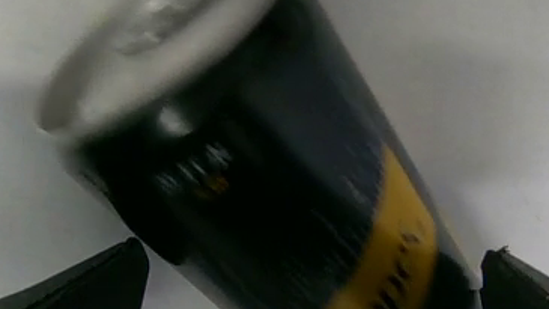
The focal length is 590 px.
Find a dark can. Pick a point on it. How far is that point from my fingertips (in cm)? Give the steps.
Where the fingertips would meet: at (311, 259), depth ~ 14.9 cm
Dark can: at (214, 109), depth ~ 9.0 cm
Forward = object depth - fingertip depth = 9.0 - 14.9 = -5.9 cm
Right of the fingertips ~ -1.3 cm
Down from the fingertips ~ -3.0 cm
Total distance = sqrt(forward**2 + right**2 + down**2) = sqrt((-5.9)**2 + (-1.3)**2 + (-3.0)**2) = 6.7 cm
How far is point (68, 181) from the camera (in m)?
0.144
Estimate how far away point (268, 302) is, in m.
0.114
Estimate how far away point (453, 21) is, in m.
0.160
